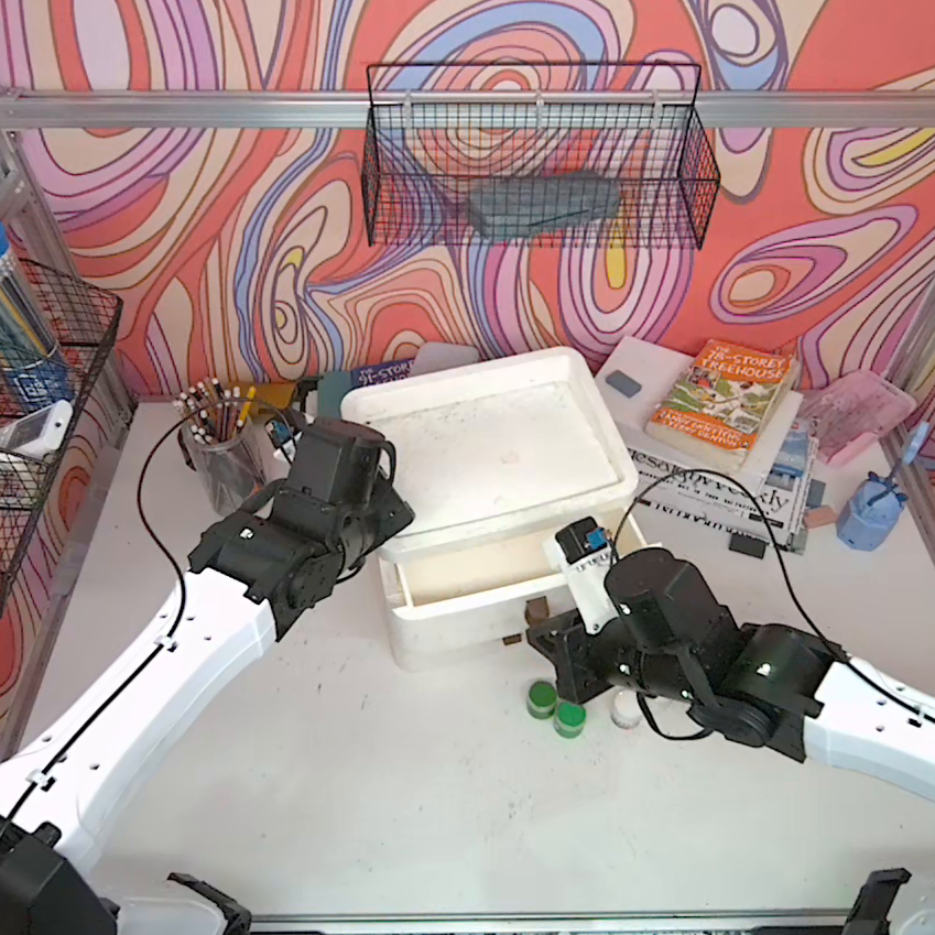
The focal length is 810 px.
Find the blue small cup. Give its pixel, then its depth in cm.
(869, 507), 100.2 cm
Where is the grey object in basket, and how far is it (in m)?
(555, 197), 1.019 m
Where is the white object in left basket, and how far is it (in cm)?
(3, 466), 72.1 cm
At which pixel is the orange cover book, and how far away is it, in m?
(721, 402), 1.050 m
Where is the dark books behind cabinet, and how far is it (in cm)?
(393, 368), 119.4 cm
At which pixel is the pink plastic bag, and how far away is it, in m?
(844, 414), 1.193 m
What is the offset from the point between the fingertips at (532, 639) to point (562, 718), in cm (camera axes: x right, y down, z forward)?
4.0, 10.8, 10.5
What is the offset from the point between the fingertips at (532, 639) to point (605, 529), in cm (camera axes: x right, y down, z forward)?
5.3, -11.3, -10.2
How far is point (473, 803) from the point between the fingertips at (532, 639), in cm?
21.7
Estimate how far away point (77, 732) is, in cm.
44.1
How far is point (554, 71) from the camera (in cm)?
91.0
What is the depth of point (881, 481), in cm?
99.1
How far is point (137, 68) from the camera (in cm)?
89.5
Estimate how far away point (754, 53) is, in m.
0.895
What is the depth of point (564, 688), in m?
0.676
